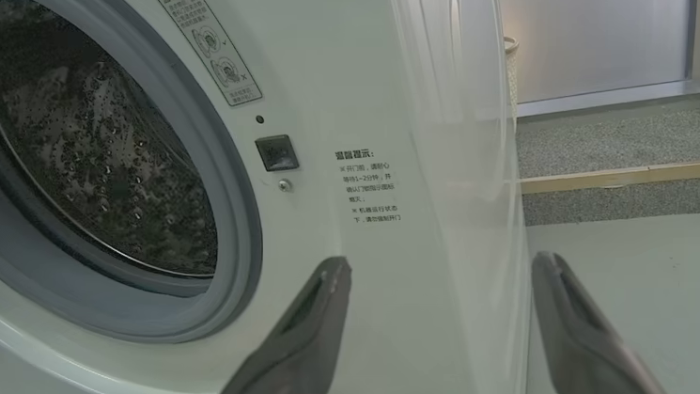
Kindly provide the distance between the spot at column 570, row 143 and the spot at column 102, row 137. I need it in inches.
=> 35.3
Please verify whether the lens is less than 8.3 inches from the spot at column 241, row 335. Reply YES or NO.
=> NO.
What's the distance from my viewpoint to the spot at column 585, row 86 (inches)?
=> 43.0
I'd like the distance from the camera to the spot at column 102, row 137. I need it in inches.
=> 27.8
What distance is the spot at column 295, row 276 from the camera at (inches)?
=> 14.3
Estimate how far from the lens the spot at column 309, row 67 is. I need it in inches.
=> 9.8
